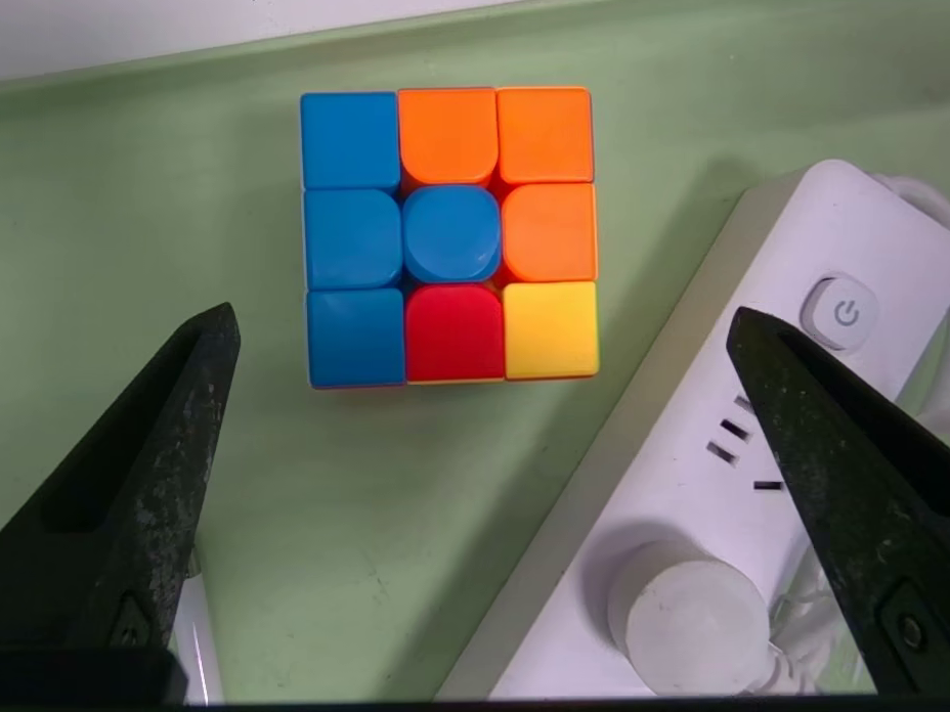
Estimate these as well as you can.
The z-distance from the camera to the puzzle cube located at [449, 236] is 12cm.
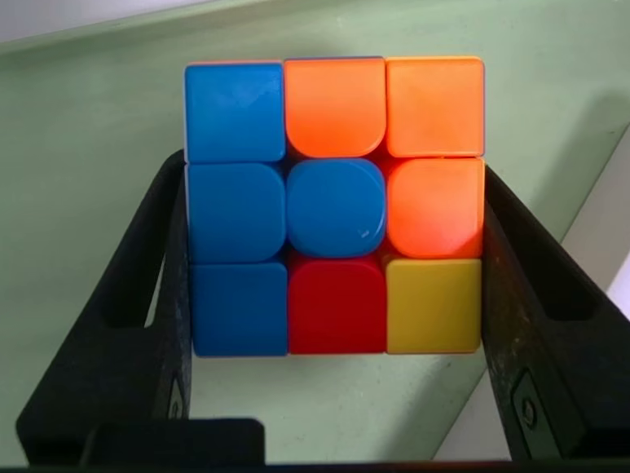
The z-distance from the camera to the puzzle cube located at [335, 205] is 11cm.
